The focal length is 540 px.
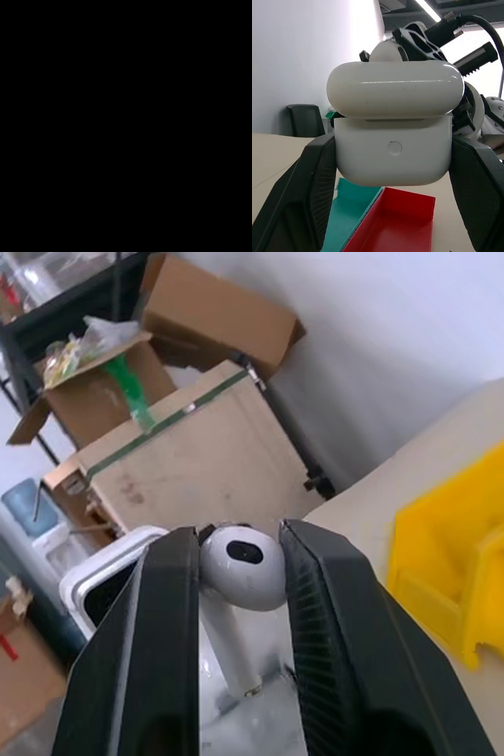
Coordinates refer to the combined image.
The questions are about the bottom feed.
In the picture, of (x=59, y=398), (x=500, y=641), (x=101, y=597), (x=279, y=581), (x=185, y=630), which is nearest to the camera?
(x=185, y=630)

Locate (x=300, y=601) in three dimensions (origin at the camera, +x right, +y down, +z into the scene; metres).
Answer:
(0.007, 0.015, 0.085)

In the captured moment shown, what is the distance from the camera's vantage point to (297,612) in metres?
0.086

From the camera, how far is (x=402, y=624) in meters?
0.070

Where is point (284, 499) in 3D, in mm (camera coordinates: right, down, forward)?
(60, -9, 1041)

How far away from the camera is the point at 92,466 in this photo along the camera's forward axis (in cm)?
93.4

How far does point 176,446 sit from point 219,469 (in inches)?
3.54

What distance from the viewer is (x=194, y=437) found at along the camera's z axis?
0.982 m

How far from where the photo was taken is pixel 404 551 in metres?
0.422

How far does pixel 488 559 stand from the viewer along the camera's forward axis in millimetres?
306

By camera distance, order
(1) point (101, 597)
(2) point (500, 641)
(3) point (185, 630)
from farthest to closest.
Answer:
(2) point (500, 641) → (1) point (101, 597) → (3) point (185, 630)

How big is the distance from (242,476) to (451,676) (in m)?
0.948

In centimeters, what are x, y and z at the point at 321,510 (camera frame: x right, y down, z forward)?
(10.4, 0.9, 83.8)

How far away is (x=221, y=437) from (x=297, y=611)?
36.32 inches

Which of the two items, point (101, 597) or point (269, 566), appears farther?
point (101, 597)

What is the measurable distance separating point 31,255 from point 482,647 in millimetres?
1357

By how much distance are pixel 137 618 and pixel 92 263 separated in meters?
1.435

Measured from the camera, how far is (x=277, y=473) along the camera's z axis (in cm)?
102.8

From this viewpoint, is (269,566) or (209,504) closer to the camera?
(269,566)

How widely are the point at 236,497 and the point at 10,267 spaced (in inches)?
33.34

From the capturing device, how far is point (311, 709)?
0.077 metres

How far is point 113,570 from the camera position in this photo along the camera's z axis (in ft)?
0.647

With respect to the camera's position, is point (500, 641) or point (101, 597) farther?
point (500, 641)
